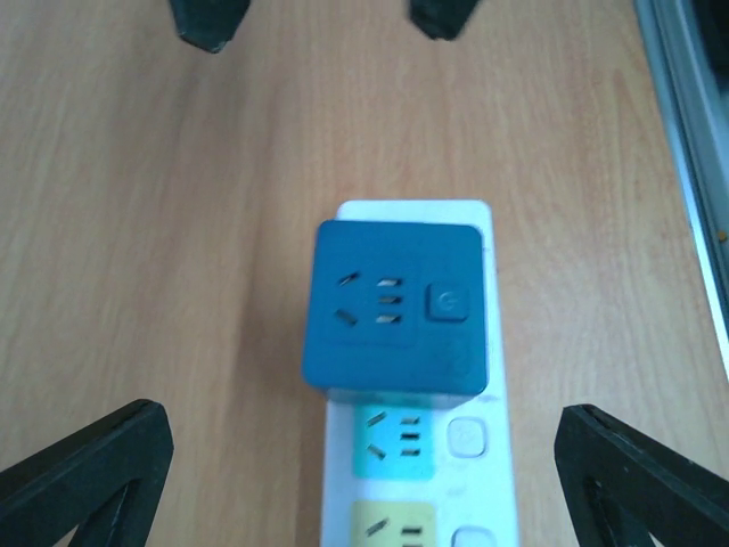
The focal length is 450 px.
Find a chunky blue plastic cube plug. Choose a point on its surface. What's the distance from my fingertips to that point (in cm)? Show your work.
Where the fingertips would meet: pixel (363, 428), depth ≈ 9.5 cm
Chunky blue plastic cube plug: pixel (395, 327), depth ≈ 14.5 cm
Ahead = object depth - fingertip depth = 14.5 - 9.5 = 5.0 cm
Right of the fingertips ≈ 1.1 cm
Down from the fingertips ≈ -1.5 cm
Total distance = √(ahead² + right² + down²) = √(5.0² + 1.1² + (-1.5)²) = 5.3 cm
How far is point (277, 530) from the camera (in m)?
0.204
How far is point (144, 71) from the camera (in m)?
0.308
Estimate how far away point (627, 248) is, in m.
0.245
